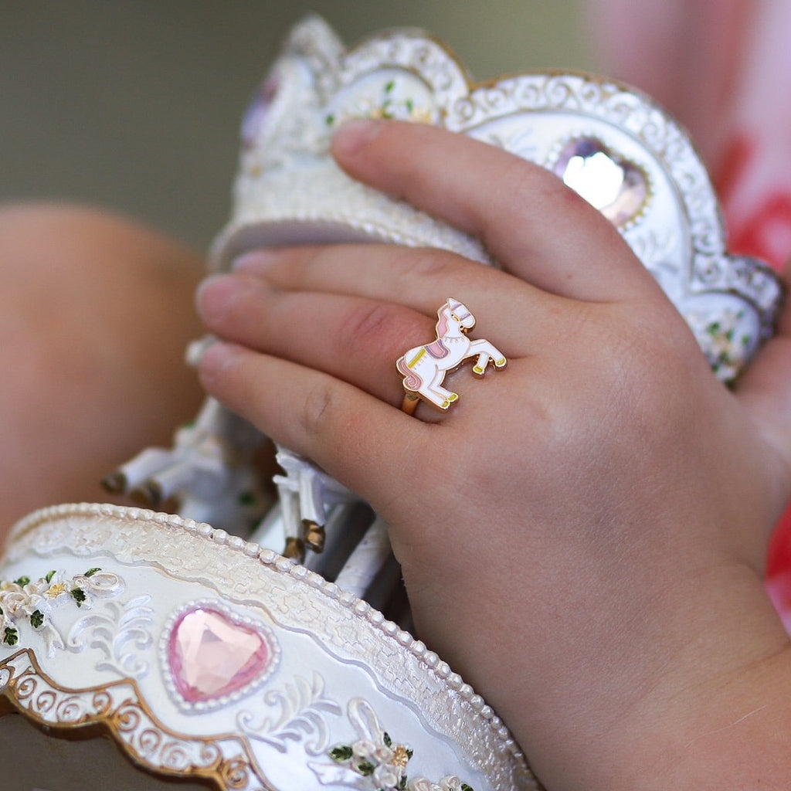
camera range to the enamel horse charm (cm) = 20
